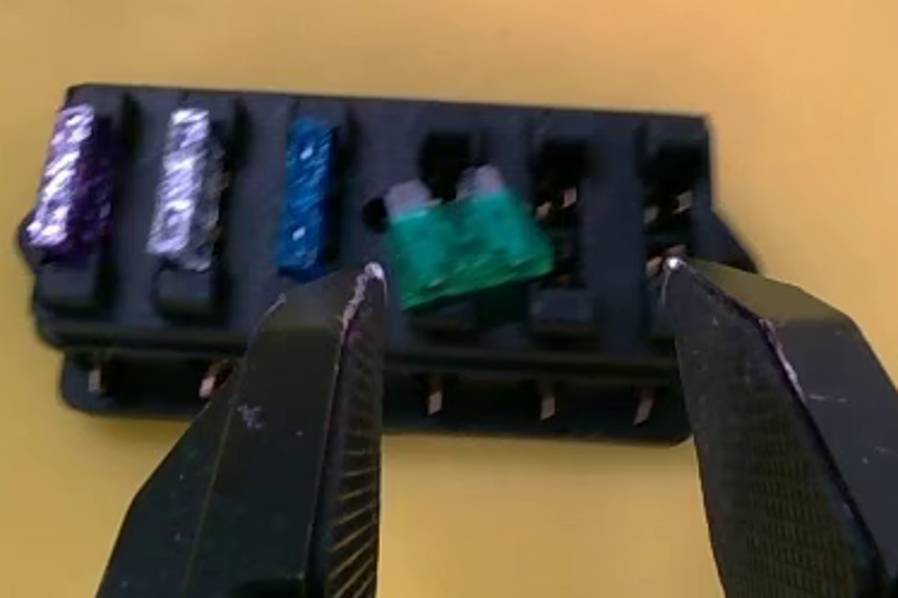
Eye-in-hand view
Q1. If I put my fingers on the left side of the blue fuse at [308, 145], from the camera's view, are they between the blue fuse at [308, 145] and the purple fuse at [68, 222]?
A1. Yes

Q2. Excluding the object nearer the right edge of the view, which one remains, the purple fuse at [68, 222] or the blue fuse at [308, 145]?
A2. The purple fuse

